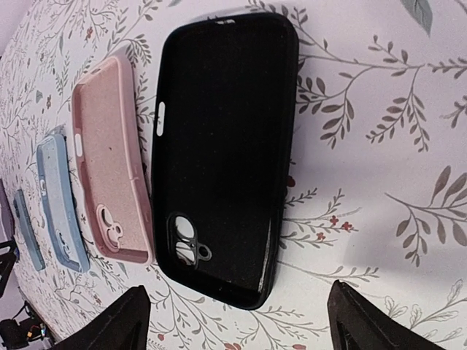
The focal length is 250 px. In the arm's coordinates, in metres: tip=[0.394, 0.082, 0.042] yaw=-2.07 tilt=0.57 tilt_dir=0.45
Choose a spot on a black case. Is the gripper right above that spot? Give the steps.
Black case: at (226, 89)
Spot straight below the gripper: (264, 270)
Error right in the image ≈ -0.019 m
Error up in the image ≈ 0.090 m
Image right, in the arm's axes = (cos(yaw), sin(yaw)) = (cos(-2.07), sin(-2.07)) = (-0.479, -0.878)
Image up, in the arm's axes = (-sin(yaw), cos(yaw)) = (0.878, -0.479)
Move = error right × image right + error up × image up = -0.019 × (-0.479, -0.878) + 0.090 × (0.878, -0.479) = (0.088, -0.026) m
Target = tip + move = (0.394, 0.082) + (0.088, -0.026) = (0.482, 0.056) m
Distance to move = √(0.088² + (-0.026)²) = 0.092 m
Lined up (within 0.02 m)? 0.092 ≥ 0.02, so no
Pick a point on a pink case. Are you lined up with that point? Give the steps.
Pink case: at (103, 100)
Spot straight below the gripper: (264, 270)
Error right in the image ≈ -0.128 m
Error up in the image ≈ 0.101 m
Image right, in the arm's axes = (cos(yaw), sin(yaw)) = (cos(-2.07), sin(-2.07)) = (-0.479, -0.878)
Image up, in the arm's axes = (-sin(yaw), cos(yaw)) = (0.878, -0.479)
Move = error right × image right + error up × image up = -0.128 × (-0.479, -0.878) + 0.101 × (0.878, -0.479) = (0.150, 0.064) m
Target = tip + move = (0.394, 0.082) + (0.150, 0.064) = (0.544, 0.146) m
Distance to move = √(0.150² + 0.064²) = 0.163 m
Lined up (within 0.02 m)? 0.163 ≥ 0.02, so no
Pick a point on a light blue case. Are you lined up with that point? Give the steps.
Light blue case: at (52, 160)
Spot straight below the gripper: (264, 270)
Error right in the image ≈ -0.244 m
Error up in the image ≈ 0.055 m
Image right, in the arm's axes = (cos(yaw), sin(yaw)) = (cos(-2.07), sin(-2.07)) = (-0.479, -0.878)
Image up, in the arm's axes = (-sin(yaw), cos(yaw)) = (0.878, -0.479)
Move = error right × image right + error up × image up = -0.244 × (-0.479, -0.878) + 0.055 × (0.878, -0.479) = (0.165, 0.188) m
Target = tip + move = (0.394, 0.082) + (0.165, 0.188) = (0.559, 0.270) m
Distance to move = √(0.165² + 0.188²) = 0.250 m
Lined up (within 0.02 m)? 0.250 ≥ 0.02, so no
